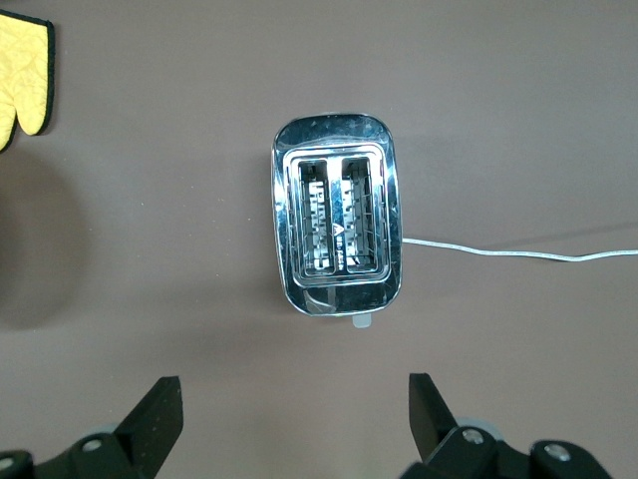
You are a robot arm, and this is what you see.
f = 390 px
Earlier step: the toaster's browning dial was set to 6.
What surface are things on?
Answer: A plain grey-brown surface
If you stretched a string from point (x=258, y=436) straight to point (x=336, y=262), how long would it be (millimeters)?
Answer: That's roughly 395 mm.
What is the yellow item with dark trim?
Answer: An oven mitt
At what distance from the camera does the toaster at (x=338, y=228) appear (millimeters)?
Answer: Depth: 475 mm.
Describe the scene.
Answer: A shiny two-slot toaster sits near the middle of a plain grey-brown surface, with a white cord running off to the right. Part of a yellow oven mitt with dark trim shows at the top left. Two black gripper fingers reach in from the bottom edge.
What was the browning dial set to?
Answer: 6
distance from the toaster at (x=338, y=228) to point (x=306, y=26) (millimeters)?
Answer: About 366 mm.
